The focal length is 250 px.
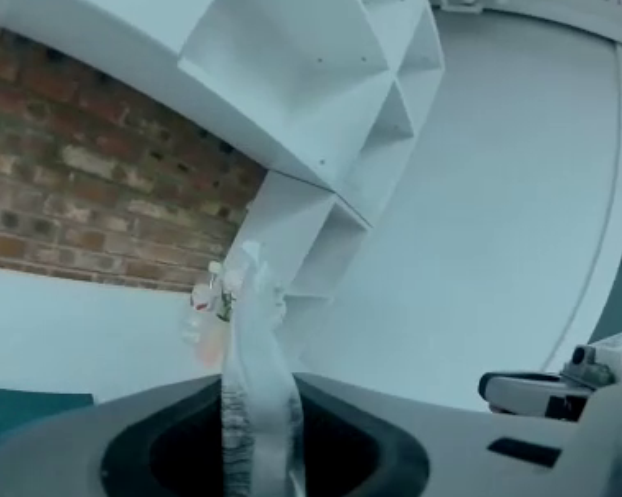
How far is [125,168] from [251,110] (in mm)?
354

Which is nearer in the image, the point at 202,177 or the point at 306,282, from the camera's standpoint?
the point at 202,177

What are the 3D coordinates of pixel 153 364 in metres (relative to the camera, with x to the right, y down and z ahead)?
(-0.329, 0.256, 0.431)

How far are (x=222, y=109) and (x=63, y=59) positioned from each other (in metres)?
0.36

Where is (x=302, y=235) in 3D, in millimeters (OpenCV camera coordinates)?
(-18, -30, 565)

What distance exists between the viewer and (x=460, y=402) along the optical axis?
2.636ft

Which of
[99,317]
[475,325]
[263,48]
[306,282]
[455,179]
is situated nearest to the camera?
[99,317]

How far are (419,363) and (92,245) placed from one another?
3.740 feet

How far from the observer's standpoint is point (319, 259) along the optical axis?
0.84 m

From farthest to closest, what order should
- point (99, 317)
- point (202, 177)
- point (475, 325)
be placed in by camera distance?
point (475, 325) > point (202, 177) > point (99, 317)

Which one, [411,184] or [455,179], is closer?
[455,179]

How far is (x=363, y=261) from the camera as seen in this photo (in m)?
1.10

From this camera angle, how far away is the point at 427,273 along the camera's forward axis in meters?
0.97

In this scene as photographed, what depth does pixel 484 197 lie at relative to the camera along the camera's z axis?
2.981 feet

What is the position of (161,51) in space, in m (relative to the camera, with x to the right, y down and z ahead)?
(-0.140, -0.205, 0.182)

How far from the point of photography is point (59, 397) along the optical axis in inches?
7.37

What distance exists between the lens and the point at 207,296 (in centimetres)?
54.0

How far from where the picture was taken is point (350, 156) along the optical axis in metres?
0.54

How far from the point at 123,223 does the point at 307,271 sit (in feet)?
1.92

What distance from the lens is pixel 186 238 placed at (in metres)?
0.64

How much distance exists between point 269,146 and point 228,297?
1.012ft

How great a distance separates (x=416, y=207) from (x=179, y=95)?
968 millimetres

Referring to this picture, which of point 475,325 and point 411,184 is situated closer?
point 475,325
